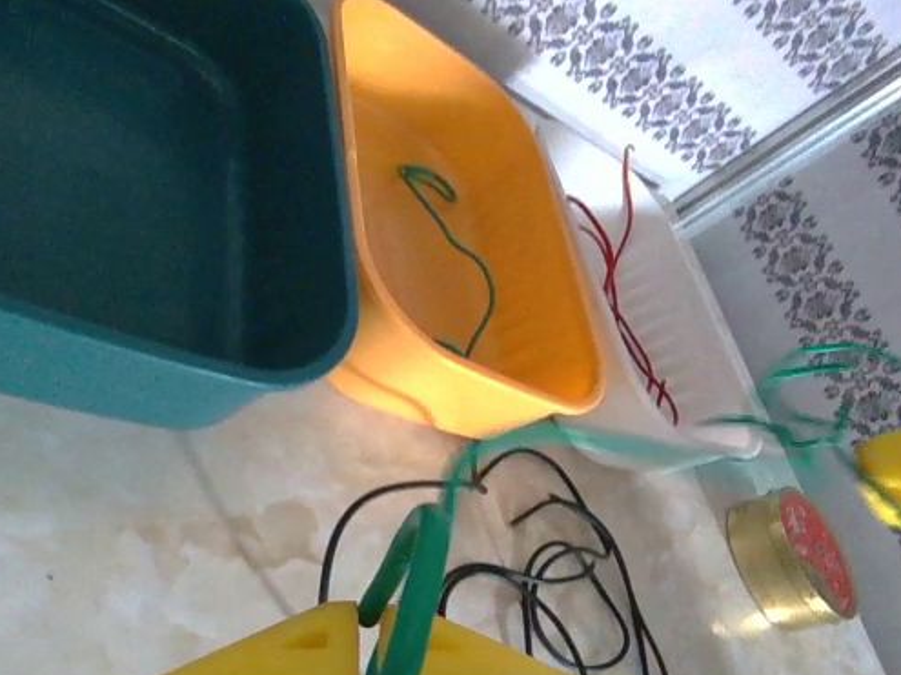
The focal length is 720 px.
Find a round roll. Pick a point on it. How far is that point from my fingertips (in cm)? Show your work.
Where the fingertips would meet: at (367, 643), depth ≈ 9.4 cm
Round roll: at (796, 561), depth ≈ 48.0 cm
Forward = object depth − fingertip depth = 48.0 − 9.4 = 38.6 cm
Right of the fingertips ≈ 29.4 cm
Down from the fingertips ≈ 8.7 cm
Distance = √(forward² + right² + down²) = √(38.6² + 29.4² + 8.7²) = 49.3 cm
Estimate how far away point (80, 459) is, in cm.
23.9
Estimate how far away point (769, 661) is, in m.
0.474
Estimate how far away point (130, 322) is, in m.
0.273
